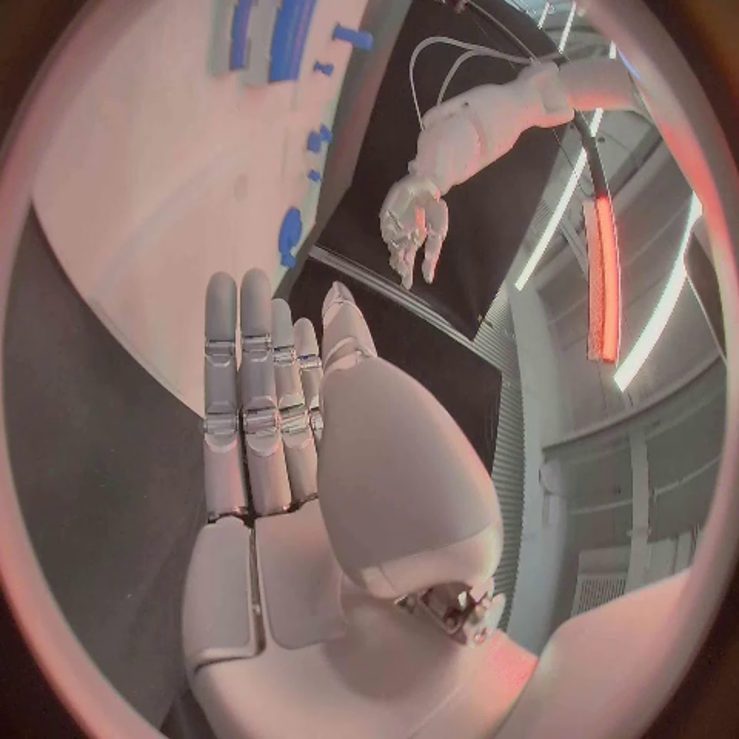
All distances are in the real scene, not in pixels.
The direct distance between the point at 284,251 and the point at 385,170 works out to 76 centimeters.
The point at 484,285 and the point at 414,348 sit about 49 centimeters from each other.
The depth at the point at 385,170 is 75 centimeters.
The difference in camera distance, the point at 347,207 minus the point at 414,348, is -19 centimeters.
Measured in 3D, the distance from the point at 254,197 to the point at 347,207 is 84 centimeters.
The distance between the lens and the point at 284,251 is 28 centimeters.
